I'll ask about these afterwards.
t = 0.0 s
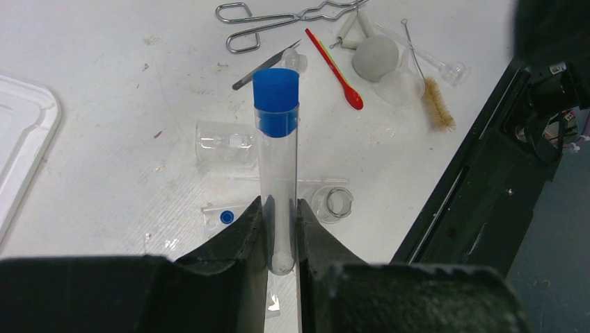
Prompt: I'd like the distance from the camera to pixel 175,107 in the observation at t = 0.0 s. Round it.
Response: 39 centimeters.

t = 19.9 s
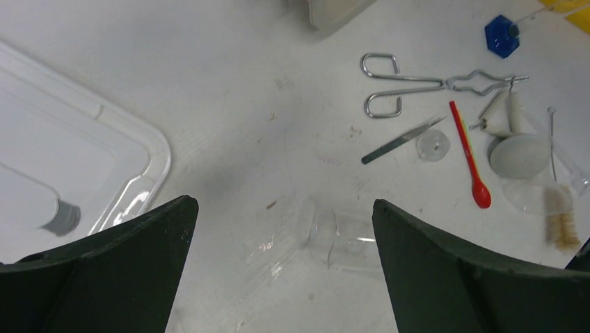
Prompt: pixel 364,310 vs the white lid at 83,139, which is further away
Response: Pixel 364,310.

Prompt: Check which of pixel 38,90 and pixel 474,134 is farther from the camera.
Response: Pixel 474,134.

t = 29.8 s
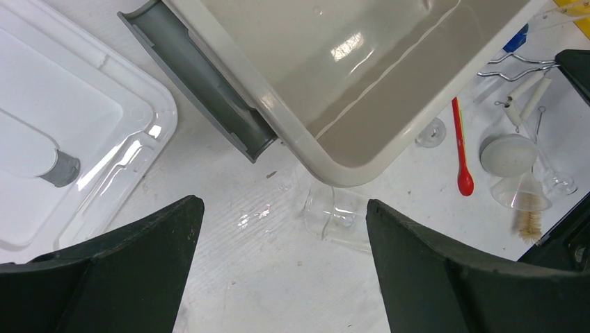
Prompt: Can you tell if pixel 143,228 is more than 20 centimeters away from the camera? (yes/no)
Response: No.

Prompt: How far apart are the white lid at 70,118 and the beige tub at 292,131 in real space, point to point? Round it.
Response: 21 centimeters.

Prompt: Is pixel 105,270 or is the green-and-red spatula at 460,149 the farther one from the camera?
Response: The green-and-red spatula at 460,149.

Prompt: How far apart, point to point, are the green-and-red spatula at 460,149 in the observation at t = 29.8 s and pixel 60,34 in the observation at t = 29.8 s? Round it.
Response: 45 centimeters.

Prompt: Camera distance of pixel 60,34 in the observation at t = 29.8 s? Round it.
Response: 24 centimeters.

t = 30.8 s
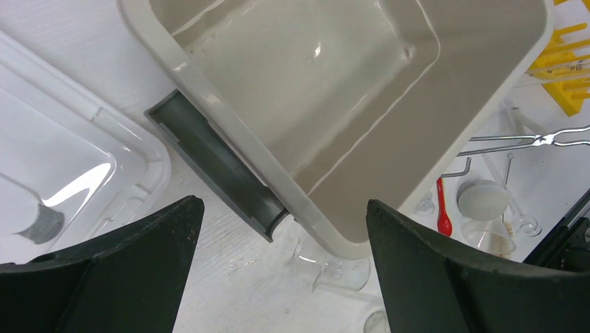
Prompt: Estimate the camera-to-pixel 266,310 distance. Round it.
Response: 33 centimeters.

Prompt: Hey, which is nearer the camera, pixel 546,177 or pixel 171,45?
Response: Pixel 171,45.

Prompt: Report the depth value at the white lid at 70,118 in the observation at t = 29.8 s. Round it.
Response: 25 centimeters.

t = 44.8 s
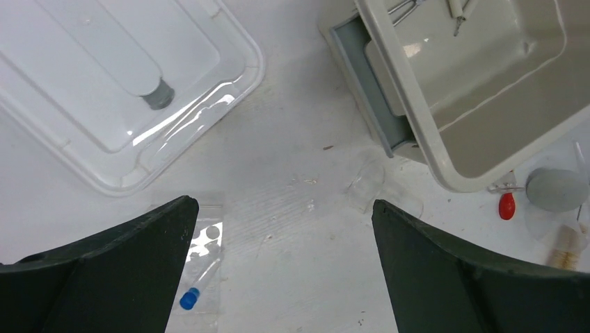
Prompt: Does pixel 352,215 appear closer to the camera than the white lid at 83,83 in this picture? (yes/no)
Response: No.

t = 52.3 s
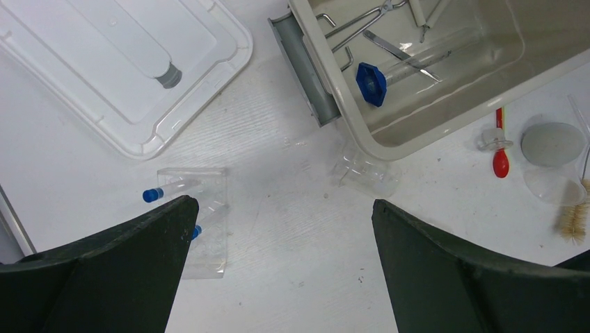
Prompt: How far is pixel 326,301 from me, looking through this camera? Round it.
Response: 42 centimeters.

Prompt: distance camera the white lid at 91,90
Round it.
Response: 36 centimeters.

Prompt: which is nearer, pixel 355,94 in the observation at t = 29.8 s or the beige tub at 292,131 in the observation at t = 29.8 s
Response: The beige tub at 292,131 in the observation at t = 29.8 s.

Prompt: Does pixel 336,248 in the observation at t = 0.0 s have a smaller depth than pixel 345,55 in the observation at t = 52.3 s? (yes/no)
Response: Yes.

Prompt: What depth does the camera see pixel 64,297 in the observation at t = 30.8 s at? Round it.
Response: 6 centimeters.

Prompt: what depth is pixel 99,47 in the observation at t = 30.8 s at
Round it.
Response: 25 centimeters.

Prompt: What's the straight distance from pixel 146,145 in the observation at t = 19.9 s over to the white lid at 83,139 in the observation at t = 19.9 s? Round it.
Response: 5 centimeters.

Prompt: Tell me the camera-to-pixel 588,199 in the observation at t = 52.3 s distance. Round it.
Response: 43 centimeters.

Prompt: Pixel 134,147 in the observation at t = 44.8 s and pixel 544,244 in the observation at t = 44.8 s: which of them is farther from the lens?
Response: Pixel 544,244 in the observation at t = 44.8 s.

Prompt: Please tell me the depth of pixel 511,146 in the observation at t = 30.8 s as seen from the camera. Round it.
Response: 48 centimeters.

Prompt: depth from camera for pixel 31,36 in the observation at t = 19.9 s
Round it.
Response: 26 centimeters.

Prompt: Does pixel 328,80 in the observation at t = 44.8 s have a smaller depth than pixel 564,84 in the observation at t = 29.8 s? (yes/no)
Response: Yes.

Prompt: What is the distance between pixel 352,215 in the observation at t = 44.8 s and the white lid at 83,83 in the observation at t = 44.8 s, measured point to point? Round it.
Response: 32 centimeters.

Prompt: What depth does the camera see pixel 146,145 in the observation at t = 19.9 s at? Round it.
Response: 28 centimeters.

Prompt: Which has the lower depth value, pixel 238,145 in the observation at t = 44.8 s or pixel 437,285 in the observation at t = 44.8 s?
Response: Pixel 437,285 in the observation at t = 44.8 s.

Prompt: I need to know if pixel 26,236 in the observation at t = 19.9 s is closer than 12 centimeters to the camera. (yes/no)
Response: No.

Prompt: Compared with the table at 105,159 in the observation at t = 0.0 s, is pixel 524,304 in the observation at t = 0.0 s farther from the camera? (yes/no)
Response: Yes.

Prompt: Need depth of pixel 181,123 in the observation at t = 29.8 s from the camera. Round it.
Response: 29 centimeters.

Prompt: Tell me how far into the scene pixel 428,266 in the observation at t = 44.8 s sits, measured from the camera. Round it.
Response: 9 centimeters.

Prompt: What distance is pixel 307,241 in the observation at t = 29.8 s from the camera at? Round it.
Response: 35 centimeters.

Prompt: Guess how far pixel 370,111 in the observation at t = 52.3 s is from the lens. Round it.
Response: 40 centimeters.

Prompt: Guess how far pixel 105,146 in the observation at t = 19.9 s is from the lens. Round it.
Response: 27 centimeters.

